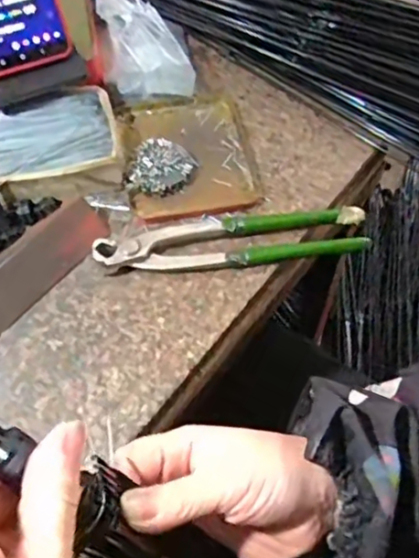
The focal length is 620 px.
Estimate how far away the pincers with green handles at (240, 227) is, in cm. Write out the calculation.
Opposite edges: (92, 259), (367, 238)
True size ~ 20.3 cm
Apparent size = sqrt((367 - 92)**2 + (259 - 238)**2) = 276 px
Distance from the camera = focal length * true size / apparent size = 620 * 20.3 / 276 = 45.6 cm
